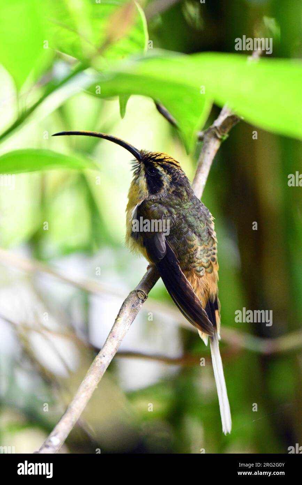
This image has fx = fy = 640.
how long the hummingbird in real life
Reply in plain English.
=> Judging from the image, the hummingbird is about 15.3 cm long.
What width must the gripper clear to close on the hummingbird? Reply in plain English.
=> The real-world width of the hummingbird is close to 3.9 cm.
